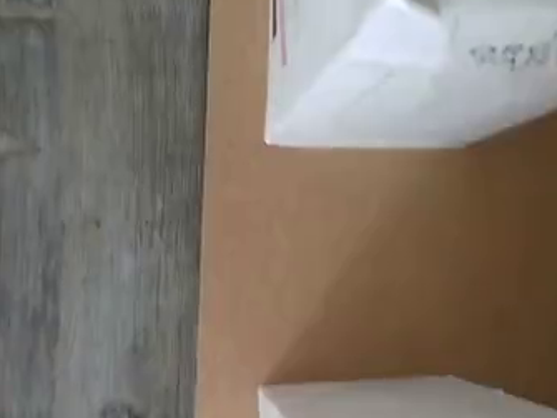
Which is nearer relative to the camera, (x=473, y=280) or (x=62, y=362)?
(x=473, y=280)

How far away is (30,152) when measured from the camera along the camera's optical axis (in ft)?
1.27

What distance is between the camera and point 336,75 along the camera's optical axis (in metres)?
0.21

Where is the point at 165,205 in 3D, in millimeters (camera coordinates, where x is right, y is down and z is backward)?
(-44, -1, -393)

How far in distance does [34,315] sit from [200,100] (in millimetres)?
105

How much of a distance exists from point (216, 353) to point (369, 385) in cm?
5.2

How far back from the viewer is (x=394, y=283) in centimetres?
32.8

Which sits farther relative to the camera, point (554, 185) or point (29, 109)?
point (29, 109)

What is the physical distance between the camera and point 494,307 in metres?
0.33

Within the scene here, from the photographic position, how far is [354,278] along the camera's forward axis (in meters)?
0.33

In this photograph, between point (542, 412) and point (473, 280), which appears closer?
point (542, 412)

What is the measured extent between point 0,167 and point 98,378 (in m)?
0.09

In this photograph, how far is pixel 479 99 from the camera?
220 millimetres

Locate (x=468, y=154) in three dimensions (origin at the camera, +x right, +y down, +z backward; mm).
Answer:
(63, -18, -333)

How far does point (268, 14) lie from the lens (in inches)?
12.94

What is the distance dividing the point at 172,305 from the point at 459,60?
239 mm

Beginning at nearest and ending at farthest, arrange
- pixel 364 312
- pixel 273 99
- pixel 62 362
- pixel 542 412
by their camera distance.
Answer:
1. pixel 542 412
2. pixel 273 99
3. pixel 364 312
4. pixel 62 362

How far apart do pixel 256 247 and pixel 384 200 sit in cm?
4.5

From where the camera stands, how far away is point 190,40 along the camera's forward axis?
39.8 centimetres

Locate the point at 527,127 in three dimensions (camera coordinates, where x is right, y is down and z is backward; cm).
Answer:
(8.3, -2.7, -33.5)

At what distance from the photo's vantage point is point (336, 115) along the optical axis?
263 millimetres

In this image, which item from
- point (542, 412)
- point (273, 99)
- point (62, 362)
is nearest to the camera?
point (542, 412)

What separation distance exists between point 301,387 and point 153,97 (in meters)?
0.14
